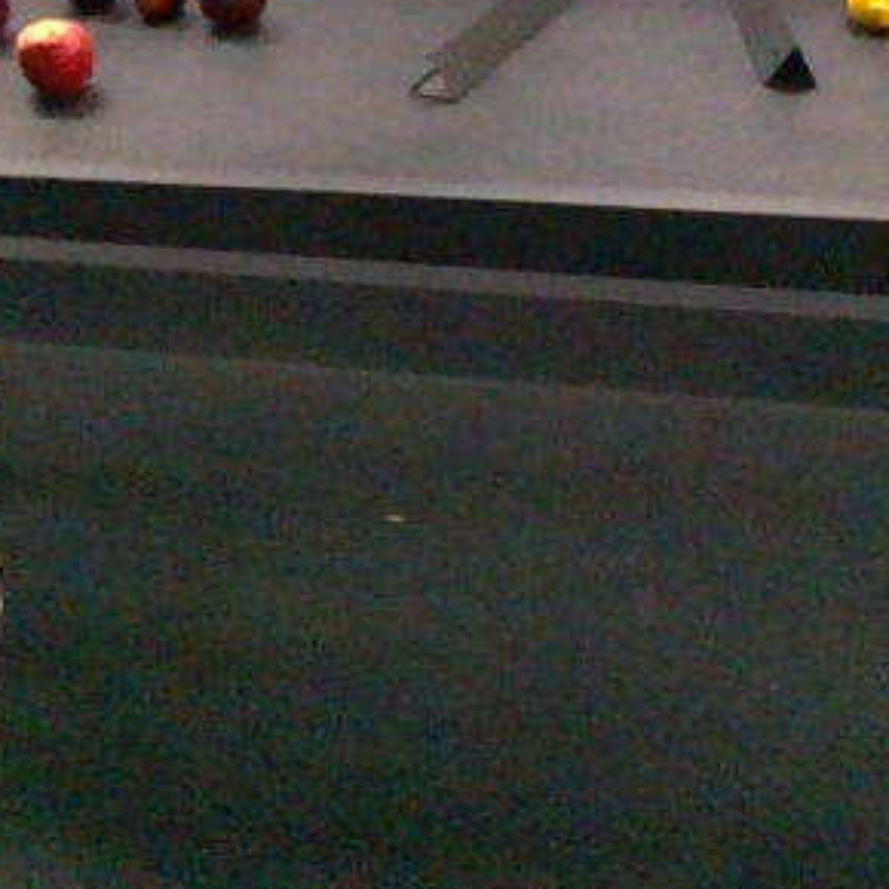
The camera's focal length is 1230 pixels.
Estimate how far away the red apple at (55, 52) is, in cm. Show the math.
Actual span ≈ 7.7 cm
Edge pixels: (55, 19), (55, 99)
Span in the image = 99 - 19 = 80 px
Depth = focal length × actual span / span in the image = 1230 × 7.7 / 80 = 118.4 cm
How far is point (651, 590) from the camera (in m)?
0.661
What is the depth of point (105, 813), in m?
0.552
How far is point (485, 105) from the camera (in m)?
1.165
